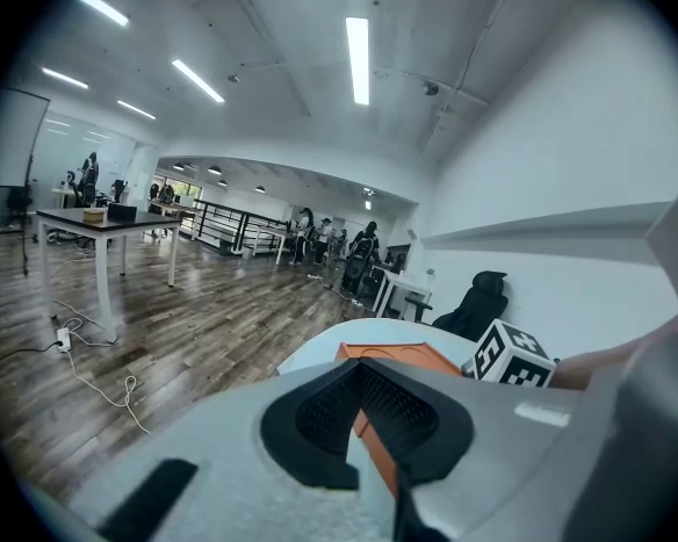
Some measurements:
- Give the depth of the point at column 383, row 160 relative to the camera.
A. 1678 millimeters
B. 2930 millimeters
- B
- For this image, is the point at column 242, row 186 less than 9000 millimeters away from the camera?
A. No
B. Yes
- B
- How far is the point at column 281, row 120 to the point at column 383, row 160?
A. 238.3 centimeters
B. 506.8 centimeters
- A
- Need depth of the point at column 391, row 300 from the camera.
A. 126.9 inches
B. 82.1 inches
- A
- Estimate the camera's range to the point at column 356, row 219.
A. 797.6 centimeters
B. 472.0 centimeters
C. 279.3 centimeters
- B
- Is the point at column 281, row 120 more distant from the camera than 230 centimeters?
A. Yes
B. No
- A
